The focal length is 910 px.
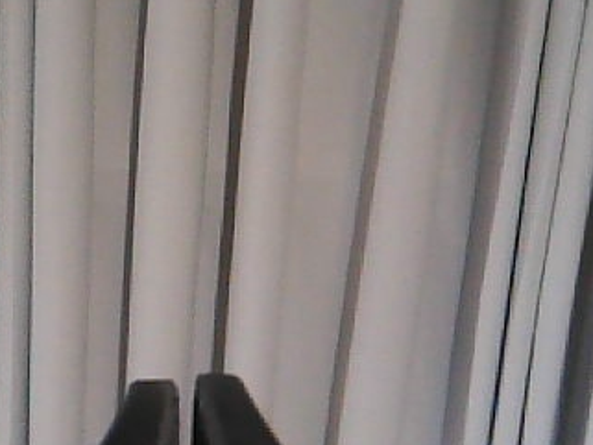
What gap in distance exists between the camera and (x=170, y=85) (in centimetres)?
91.8

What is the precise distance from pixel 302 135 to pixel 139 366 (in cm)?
30.8

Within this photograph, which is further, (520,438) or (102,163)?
(520,438)

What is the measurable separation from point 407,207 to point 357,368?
187mm

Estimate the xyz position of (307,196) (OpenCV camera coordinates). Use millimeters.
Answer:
(12, -28, 1001)

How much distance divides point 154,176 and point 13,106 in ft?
0.52

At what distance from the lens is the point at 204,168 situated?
96.4cm

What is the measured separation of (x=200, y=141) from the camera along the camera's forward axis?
950 mm

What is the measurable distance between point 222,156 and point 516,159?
32.0 centimetres

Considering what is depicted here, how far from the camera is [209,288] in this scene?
1.03m

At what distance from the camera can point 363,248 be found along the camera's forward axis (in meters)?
1.01

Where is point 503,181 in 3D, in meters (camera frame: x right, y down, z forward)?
(0.223, -0.044, 1.038)

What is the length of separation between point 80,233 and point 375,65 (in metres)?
0.36

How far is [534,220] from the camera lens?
1.06m

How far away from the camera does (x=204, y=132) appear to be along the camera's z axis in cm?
94.9

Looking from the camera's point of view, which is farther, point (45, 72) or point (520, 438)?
point (520, 438)

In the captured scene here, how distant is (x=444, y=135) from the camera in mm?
1004

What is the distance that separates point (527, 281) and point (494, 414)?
17.0cm

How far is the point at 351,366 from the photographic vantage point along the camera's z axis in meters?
1.03

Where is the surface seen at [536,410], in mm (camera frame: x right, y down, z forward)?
(282, 224, 1139)
